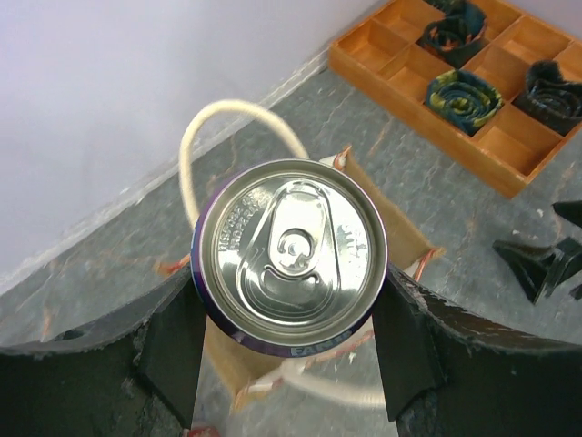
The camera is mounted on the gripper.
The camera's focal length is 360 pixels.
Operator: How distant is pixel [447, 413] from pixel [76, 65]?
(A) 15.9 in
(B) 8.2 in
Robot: (A)
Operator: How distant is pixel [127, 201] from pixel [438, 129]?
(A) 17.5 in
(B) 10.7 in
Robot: (A)
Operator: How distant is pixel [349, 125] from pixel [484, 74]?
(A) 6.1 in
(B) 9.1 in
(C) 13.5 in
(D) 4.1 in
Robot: (B)
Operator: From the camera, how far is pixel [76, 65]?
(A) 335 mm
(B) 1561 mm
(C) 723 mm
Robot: (A)
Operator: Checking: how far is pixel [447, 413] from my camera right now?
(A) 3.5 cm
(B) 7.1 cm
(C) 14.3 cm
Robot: (B)
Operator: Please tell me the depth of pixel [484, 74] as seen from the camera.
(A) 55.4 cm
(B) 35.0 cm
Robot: (A)
